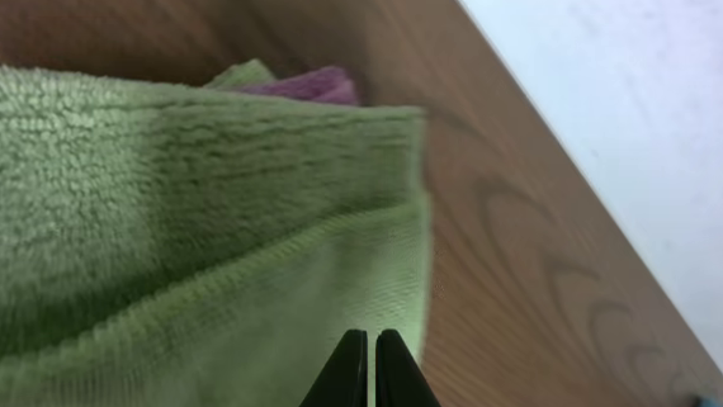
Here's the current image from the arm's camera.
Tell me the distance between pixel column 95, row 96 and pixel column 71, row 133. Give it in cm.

Approximately 1.2cm

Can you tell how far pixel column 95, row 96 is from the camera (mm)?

Approximately 114mm

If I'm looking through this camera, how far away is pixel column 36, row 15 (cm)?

Approximately 15.2cm

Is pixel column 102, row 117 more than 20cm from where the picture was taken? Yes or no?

No

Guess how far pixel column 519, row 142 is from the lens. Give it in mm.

Approximately 332mm

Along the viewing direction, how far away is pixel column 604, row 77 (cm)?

Approximately 32.3cm

